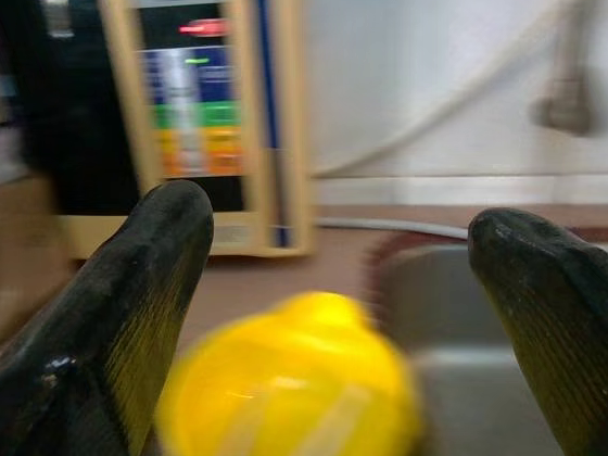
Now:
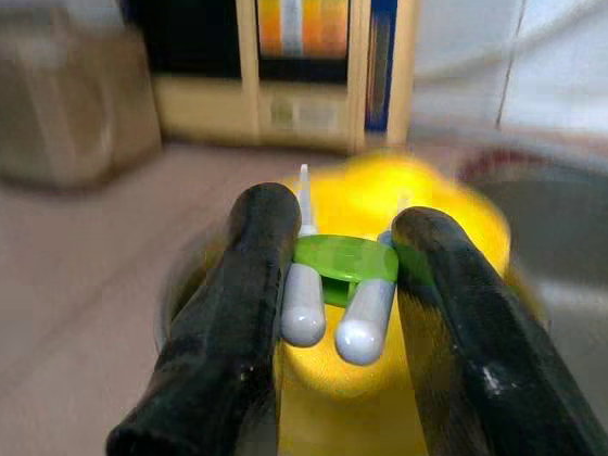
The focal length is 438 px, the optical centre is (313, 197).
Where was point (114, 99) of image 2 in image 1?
[17, 251]
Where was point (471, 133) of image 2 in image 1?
[373, 220]
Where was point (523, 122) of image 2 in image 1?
[418, 200]
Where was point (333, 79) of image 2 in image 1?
[235, 203]
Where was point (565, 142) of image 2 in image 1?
[454, 218]
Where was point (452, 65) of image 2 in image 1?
[348, 158]
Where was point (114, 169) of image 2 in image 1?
[22, 319]
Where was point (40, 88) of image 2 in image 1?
out of view
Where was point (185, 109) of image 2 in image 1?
[94, 241]
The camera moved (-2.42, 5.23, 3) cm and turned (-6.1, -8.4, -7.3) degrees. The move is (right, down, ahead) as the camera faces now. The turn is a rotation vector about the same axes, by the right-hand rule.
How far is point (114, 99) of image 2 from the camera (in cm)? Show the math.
In image 1: (17, 251)
Lens distortion: small
Corrected for the turn = (17, 251) rotated by (6.1, 8.4, 7.3) degrees = (102, 171)
Parallax in y = 171 − 99 = 72 px
Pixels from centre = 171 − 197 = -26 px
Depth = (focal length × move down − pixels from centre × move ahead) / parallax = (438 × 5.23 − (-26) × 3) / 72 = (2290.74 − (-78)) / 72 = 2368.74 / 72 = 32.9 cm
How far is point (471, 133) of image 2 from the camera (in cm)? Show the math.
In image 1: (373, 220)
Lens distortion: small
Corrected for the turn = (373, 220) rotated by (6.1, 8.4, 7.3) degrees = (440, 185)
Parallax in y = 185 − 133 = 52 px
Pixels from centre = 185 − 197 = -12 px
Depth = (focal length × move down − pixels from centre × move ahead) / parallax = (438 × 5.23 − (-12) × 3) / 52 = (2290.74 − (-36)) / 52 = 2326.74 / 52 = 44.7 cm
